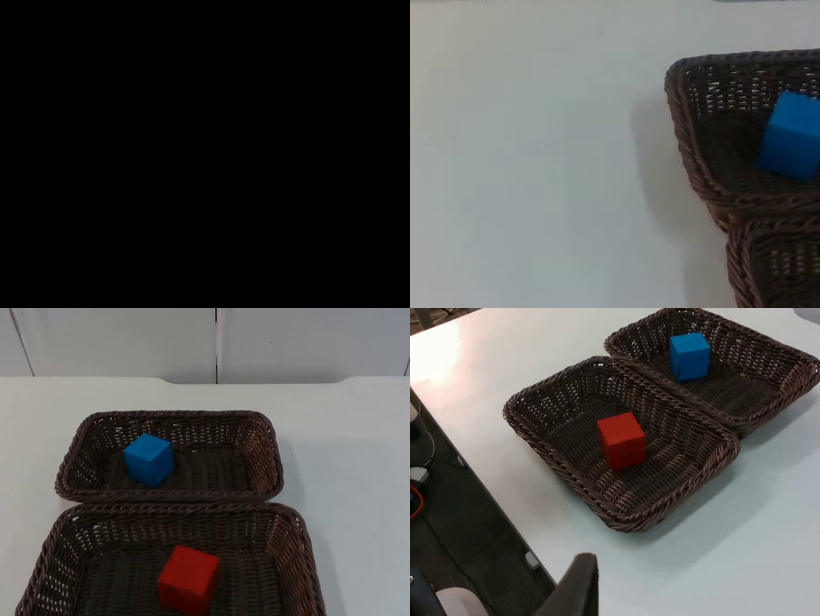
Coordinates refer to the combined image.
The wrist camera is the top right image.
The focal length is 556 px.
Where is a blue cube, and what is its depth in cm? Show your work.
Location: (798, 136)
Edges: (783, 175), (810, 95)
Span in the image = √((810 − 783)² + (175 − 95)²) = 84 px
True span ≈ 7.1 cm
Distance = focal length × true span ÷ span in the image = 556 × 7.1 ÷ 84 = 47.0 cm
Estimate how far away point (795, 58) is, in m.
0.527
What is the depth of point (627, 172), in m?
0.534
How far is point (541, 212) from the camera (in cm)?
50.5
